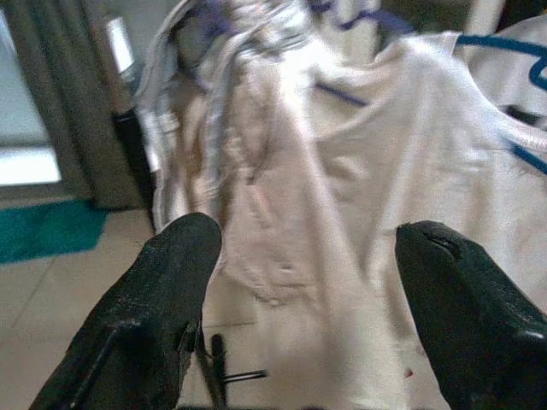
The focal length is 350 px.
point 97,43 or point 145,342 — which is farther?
point 97,43

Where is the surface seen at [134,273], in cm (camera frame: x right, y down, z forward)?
(-2.8, 1.4, 7.0)

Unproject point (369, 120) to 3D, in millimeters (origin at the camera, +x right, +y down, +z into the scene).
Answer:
(90, -81, 337)

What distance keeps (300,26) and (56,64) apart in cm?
100.2

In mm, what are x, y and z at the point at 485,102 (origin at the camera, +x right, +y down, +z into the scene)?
(161, -78, 267)

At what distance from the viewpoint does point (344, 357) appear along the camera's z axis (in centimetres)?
30.8

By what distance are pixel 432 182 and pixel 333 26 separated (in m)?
0.18

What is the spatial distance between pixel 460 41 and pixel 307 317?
0.28m

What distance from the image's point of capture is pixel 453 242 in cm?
8.0

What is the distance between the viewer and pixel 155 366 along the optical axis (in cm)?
6.4

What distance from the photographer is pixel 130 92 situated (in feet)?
1.14

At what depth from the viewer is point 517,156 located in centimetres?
26.4

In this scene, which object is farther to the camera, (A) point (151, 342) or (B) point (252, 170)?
(B) point (252, 170)

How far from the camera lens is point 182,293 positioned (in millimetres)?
73

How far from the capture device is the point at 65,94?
104.3cm

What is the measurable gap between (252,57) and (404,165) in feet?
0.57

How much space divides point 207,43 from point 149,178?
159mm

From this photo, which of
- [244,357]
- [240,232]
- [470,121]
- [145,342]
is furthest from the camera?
[244,357]

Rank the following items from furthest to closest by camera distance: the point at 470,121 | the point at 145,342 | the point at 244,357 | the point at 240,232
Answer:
the point at 244,357 → the point at 240,232 → the point at 470,121 → the point at 145,342

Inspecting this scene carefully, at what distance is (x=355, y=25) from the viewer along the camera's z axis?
0.33m

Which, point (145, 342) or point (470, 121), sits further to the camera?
point (470, 121)

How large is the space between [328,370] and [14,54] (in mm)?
1140

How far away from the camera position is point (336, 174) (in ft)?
1.28
